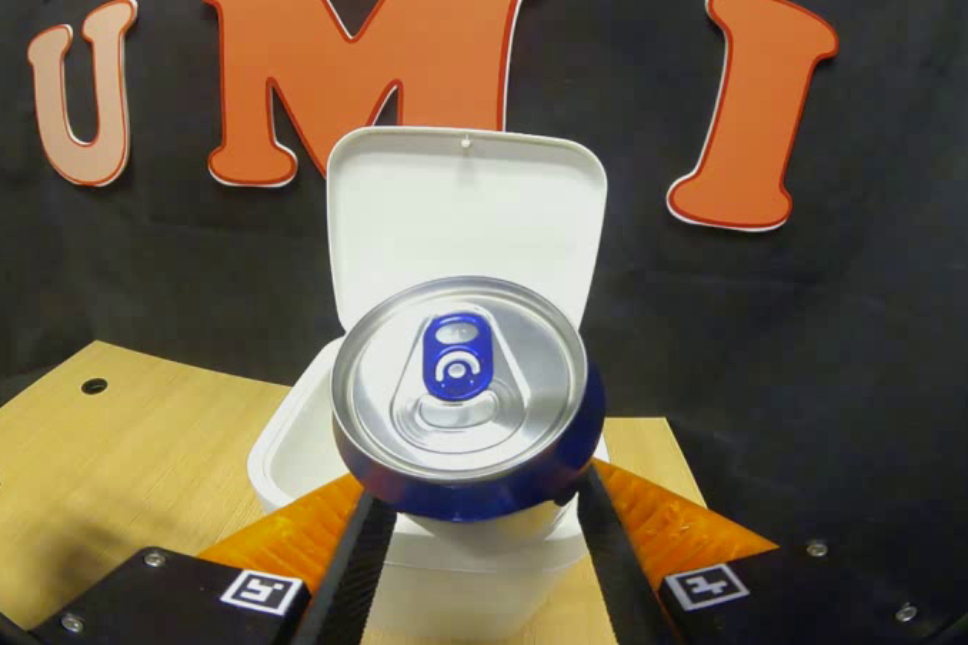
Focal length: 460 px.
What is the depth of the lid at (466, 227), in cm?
32.4
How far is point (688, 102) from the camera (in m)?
0.38
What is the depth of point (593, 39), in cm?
35.3
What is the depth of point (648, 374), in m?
0.59
